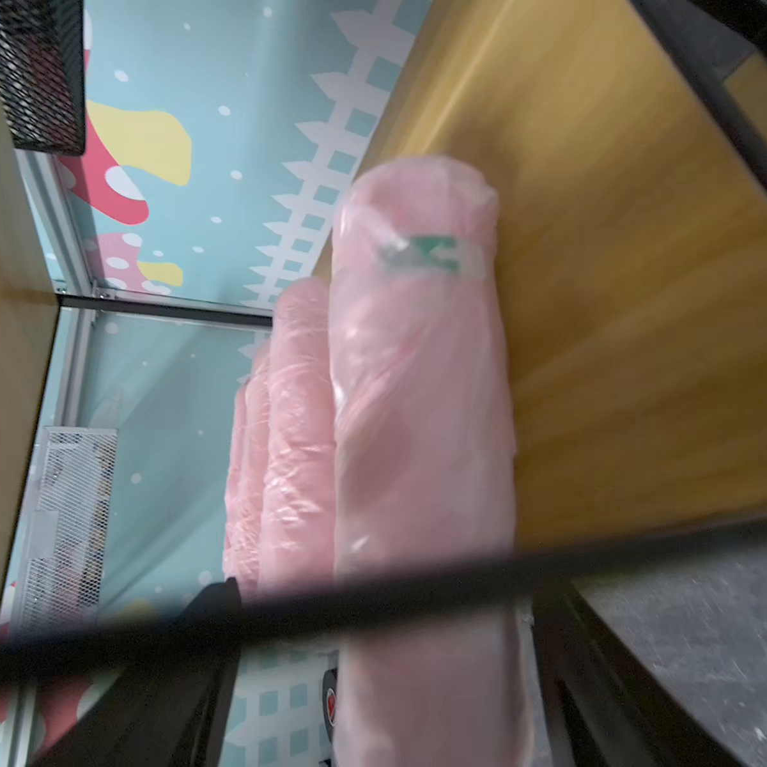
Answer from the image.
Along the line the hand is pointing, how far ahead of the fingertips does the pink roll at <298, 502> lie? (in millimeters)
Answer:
55 mm
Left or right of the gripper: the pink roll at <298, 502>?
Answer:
left
